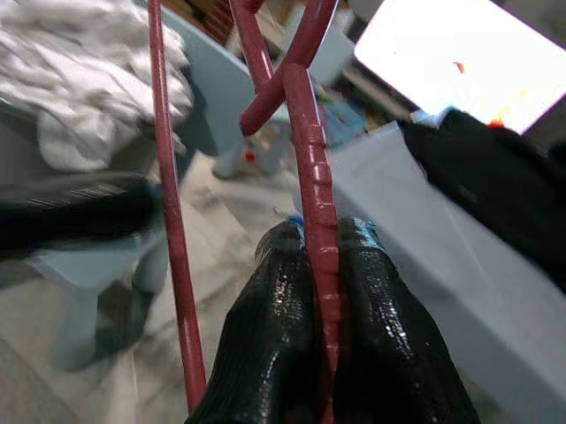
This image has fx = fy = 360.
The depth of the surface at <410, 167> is 38 centimeters.
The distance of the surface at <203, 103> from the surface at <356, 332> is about 68 centimeters.
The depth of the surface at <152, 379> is 85 centimeters.
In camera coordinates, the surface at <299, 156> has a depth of 9 centimeters.
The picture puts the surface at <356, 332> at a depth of 6 centimeters.
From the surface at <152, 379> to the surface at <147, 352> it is 6 centimeters.
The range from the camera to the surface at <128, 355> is 86 centimeters.
